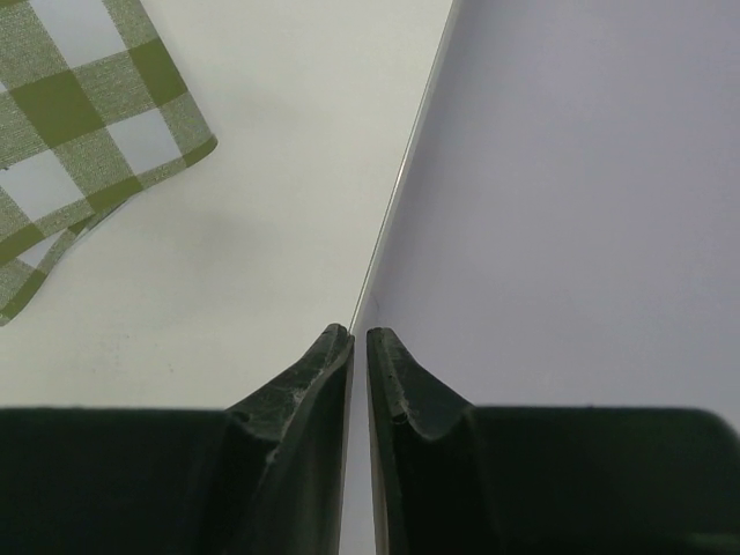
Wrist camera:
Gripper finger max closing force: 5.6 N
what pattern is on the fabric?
It has a green and white checked pattern.
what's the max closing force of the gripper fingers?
5.6 N
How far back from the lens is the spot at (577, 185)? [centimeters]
About 30.9 cm from the camera.
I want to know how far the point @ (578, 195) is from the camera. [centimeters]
Looks like 30.8 cm.
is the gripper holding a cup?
No, there's no cup in the gripper.
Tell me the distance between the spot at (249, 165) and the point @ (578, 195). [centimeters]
About 21.9 cm.
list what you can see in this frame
A green and white checked cloth, a pale flat surface with a straight edge, a plain greyish-lilac area beside it, and two dark gripper fingers.
